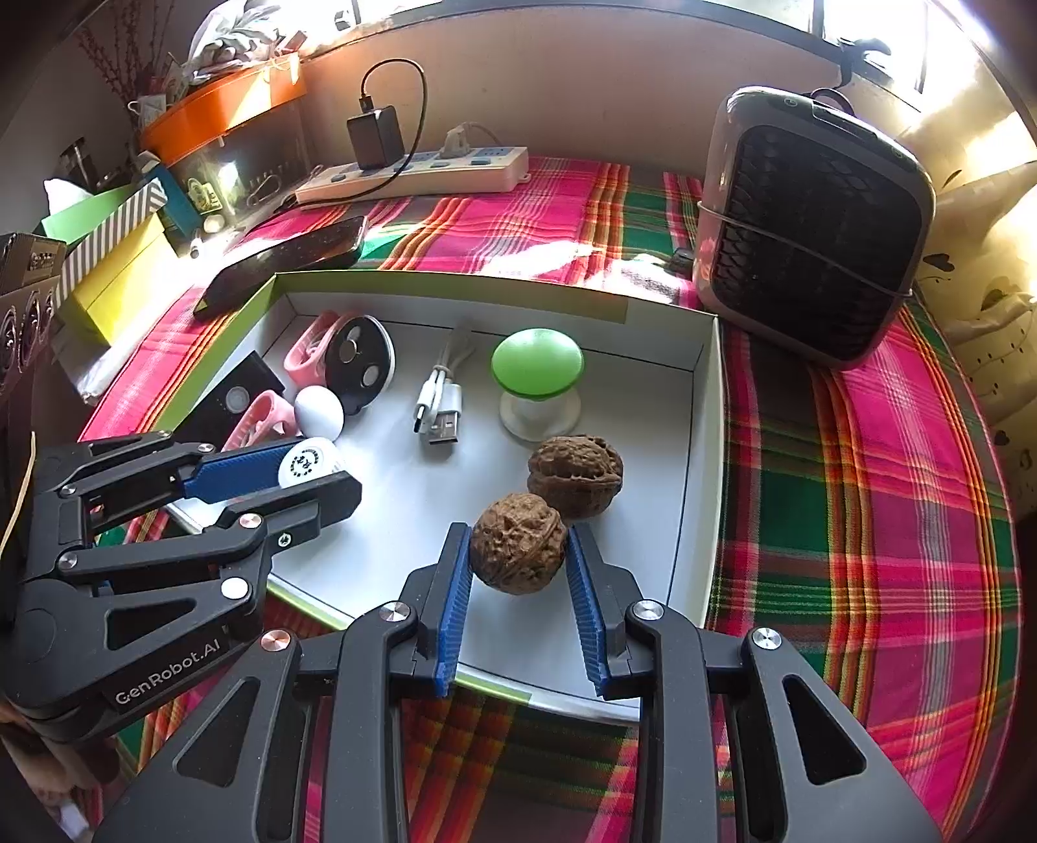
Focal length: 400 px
From this view, does the green knob appear wider than 0.07 metres? Return a boolean. Answer: False
How must the dark heater at column 815, row 218 translate in the camera frame (left/right, up/down, forward/back) to arrive where the green knob at column 535, row 364 is? (Unit: m) No need to be exact. Use signs: + is right and down and forward. Answer: -0.12, 0.07, 0.02
